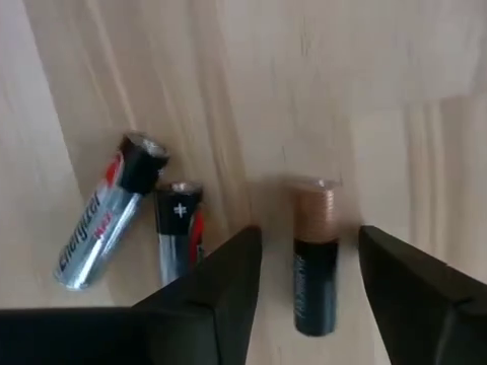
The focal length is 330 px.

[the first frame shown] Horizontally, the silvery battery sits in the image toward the left.
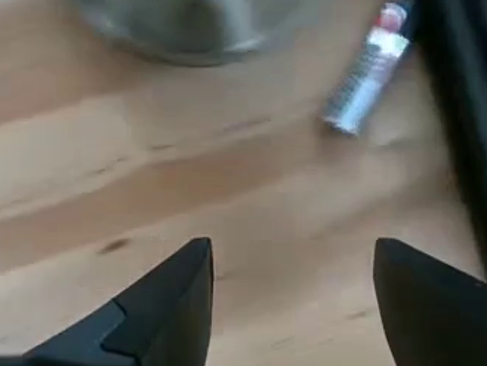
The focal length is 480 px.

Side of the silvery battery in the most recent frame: right.
